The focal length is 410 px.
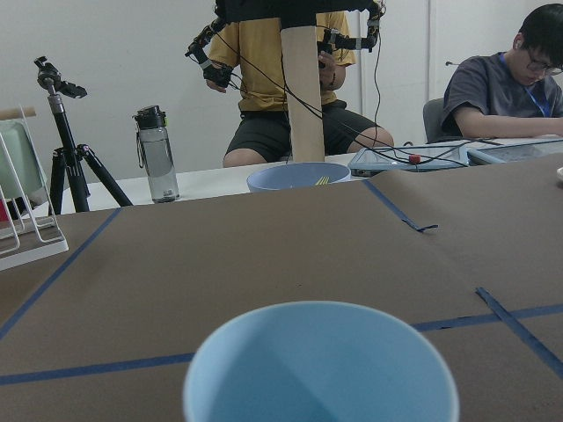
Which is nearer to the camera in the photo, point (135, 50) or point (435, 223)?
point (435, 223)

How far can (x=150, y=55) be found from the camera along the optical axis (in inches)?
89.55

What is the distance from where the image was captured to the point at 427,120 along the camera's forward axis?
5.374ft

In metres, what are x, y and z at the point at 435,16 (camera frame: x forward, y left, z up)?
(2.382, -0.893, 1.152)

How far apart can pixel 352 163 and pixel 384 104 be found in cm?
158.0

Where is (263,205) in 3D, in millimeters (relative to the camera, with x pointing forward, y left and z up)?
(606, 27, 12)

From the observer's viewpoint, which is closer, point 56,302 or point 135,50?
point 56,302

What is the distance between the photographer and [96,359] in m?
0.30

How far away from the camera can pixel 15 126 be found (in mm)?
495

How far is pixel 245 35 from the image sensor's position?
1.60m

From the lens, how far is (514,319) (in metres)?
0.30

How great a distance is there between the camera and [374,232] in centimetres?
47.0

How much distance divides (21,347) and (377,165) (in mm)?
878

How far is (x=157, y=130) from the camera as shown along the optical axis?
0.96 metres

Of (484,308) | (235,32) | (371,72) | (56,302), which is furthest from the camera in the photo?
(371,72)

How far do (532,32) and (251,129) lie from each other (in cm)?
100.5

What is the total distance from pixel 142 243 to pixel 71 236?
0.410 ft

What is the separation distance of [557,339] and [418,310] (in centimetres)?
9.2

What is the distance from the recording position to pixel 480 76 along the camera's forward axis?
4.788ft

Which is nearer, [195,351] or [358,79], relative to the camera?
[195,351]

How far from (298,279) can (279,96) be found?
4.353ft

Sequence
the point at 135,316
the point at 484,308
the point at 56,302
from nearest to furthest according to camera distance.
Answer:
the point at 484,308, the point at 135,316, the point at 56,302

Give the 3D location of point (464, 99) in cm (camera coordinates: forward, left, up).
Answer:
(143.4, -64.2, 39.9)
